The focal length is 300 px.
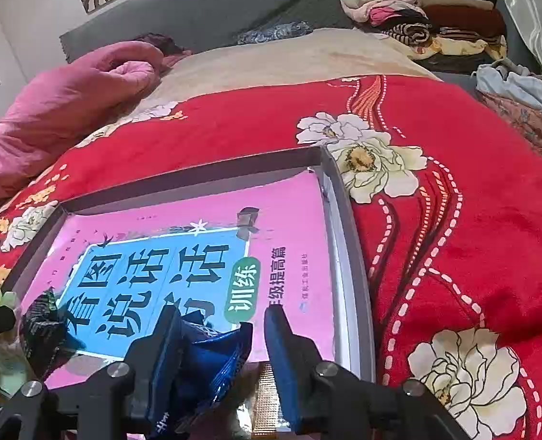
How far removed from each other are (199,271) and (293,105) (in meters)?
0.316

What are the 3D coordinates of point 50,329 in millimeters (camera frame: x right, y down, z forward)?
(-150, 75, 151)

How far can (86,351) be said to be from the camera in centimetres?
16.0

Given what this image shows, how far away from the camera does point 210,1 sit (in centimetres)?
152.6

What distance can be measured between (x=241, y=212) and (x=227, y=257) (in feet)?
0.159

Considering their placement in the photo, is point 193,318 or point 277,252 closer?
point 193,318

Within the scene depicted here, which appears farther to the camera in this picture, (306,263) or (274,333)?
(306,263)

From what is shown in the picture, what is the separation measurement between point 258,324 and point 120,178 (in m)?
0.305

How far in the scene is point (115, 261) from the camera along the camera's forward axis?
22.9cm

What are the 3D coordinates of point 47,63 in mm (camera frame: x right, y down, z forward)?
(-1914, -1481, 1803)

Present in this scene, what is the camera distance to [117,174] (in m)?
0.375

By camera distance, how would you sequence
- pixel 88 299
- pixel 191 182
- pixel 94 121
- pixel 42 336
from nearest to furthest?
pixel 42 336
pixel 88 299
pixel 191 182
pixel 94 121

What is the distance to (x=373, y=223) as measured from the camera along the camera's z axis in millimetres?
200

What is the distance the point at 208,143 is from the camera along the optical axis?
0.377m

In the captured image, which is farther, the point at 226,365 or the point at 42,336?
the point at 42,336

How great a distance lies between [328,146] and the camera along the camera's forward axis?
0.996ft

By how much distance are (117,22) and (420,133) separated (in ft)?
7.448

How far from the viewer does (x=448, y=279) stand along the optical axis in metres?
0.140

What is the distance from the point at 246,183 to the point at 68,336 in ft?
0.651

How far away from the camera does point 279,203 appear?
0.235 m

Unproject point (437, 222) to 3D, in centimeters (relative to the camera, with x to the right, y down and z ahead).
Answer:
(10.8, 0.0, 16.9)

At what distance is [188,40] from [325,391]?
2.102 meters

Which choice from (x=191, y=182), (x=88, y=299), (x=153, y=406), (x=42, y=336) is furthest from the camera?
(x=191, y=182)
